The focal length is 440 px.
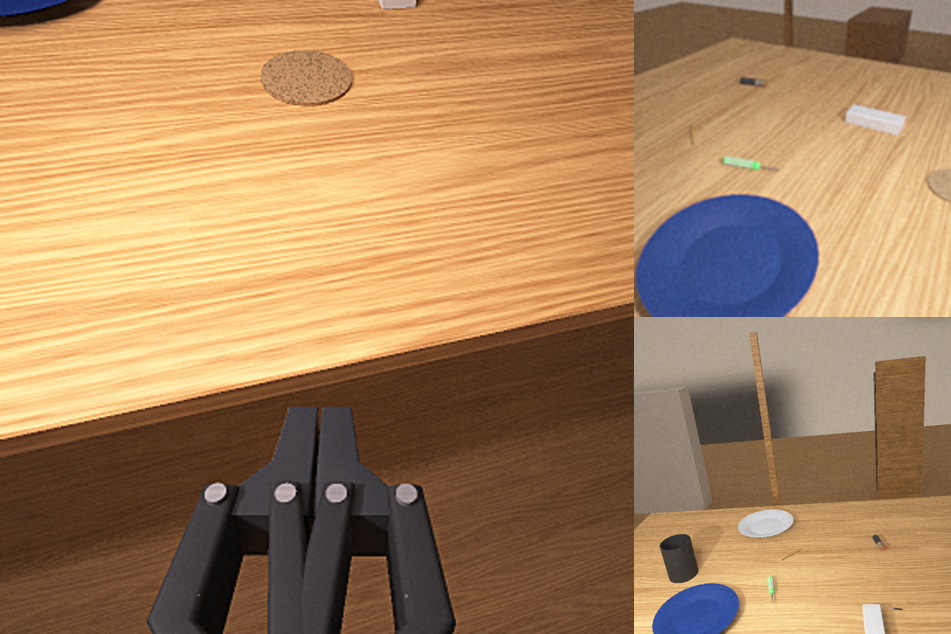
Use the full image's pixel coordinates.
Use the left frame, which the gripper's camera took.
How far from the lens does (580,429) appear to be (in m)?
1.03

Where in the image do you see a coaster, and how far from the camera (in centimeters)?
(306, 78), 42.5 centimeters

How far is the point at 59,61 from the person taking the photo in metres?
0.44

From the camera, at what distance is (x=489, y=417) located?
1.05 meters

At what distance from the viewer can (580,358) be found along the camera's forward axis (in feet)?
3.70

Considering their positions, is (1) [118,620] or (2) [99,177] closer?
(2) [99,177]

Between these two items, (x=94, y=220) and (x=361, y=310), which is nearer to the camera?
(x=361, y=310)

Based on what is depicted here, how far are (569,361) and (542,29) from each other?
2.910 feet

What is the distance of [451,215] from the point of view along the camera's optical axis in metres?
0.34

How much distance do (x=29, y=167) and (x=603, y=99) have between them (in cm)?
52.4

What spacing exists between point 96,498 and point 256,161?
2.964 ft

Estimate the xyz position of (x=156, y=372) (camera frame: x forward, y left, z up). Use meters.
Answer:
(0.273, 0.096, -0.033)

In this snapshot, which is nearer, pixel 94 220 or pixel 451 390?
pixel 94 220

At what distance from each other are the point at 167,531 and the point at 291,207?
2.797ft

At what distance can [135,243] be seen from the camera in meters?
0.33

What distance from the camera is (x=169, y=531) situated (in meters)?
0.94

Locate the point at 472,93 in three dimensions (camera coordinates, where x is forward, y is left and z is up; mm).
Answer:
(422, -154, 220)

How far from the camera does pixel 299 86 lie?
418mm
